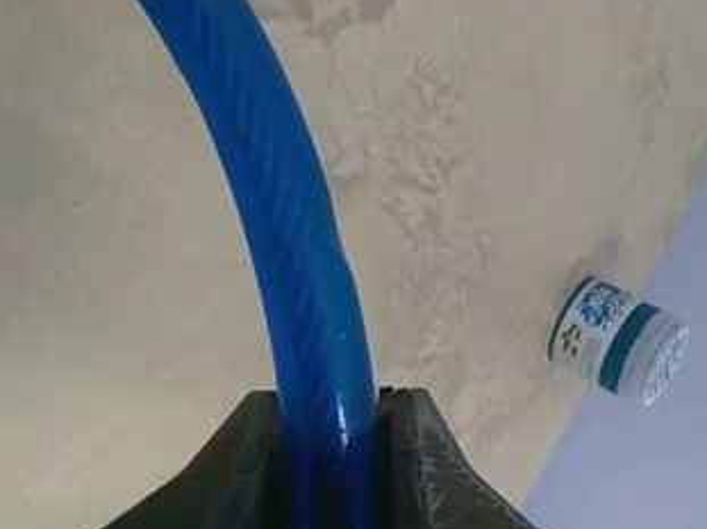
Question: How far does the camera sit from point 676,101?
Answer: 64.6 cm.

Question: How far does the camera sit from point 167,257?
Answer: 31.1 cm.

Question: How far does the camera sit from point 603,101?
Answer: 54.2 cm.

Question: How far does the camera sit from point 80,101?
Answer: 25.8 cm.

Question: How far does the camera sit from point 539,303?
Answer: 60.0 cm.

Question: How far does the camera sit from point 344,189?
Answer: 37.4 cm.

